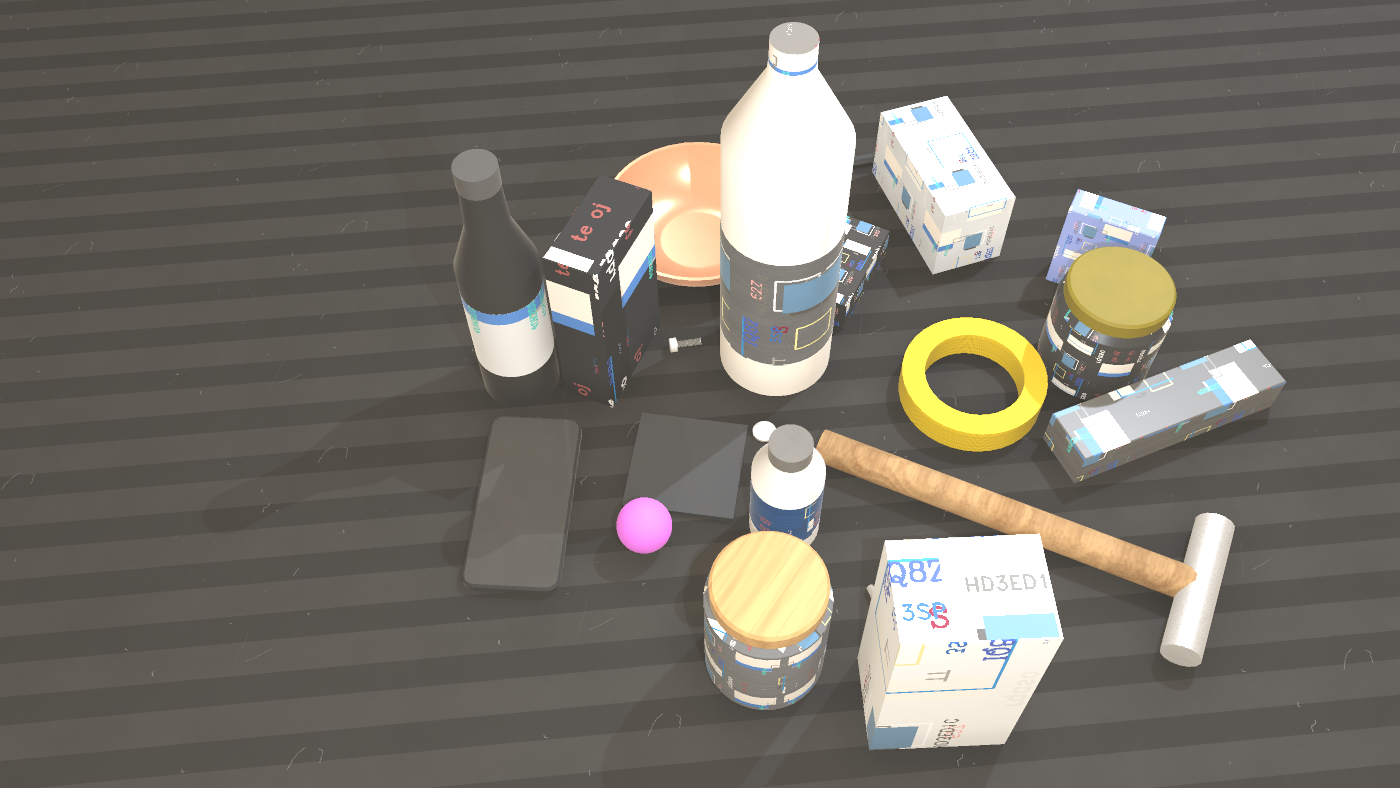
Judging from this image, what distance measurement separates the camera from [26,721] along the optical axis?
82.0cm

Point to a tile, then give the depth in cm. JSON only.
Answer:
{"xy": [687, 465], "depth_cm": 92.3}

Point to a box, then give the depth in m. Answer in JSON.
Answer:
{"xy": [604, 289], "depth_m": 0.853}

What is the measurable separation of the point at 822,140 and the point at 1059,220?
0.38m

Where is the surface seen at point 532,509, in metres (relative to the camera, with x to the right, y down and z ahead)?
(-0.122, 0.084, 0.899)

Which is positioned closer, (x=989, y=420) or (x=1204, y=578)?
(x=1204, y=578)

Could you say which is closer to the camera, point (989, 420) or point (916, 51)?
point (989, 420)

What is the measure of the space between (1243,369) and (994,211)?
8.84 inches

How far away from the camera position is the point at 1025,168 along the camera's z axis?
110.3 centimetres

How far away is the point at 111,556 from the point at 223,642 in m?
0.12

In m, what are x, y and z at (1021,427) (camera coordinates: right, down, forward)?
(0.241, 0.025, 0.922)

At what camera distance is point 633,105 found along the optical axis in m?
1.16

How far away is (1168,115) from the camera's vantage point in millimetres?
1140

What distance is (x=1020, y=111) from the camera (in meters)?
1.15

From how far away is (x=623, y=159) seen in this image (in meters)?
1.12

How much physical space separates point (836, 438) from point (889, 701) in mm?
234

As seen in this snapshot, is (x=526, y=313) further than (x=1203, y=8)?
No

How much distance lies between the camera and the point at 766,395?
0.96 metres

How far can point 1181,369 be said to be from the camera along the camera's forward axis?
3.057ft
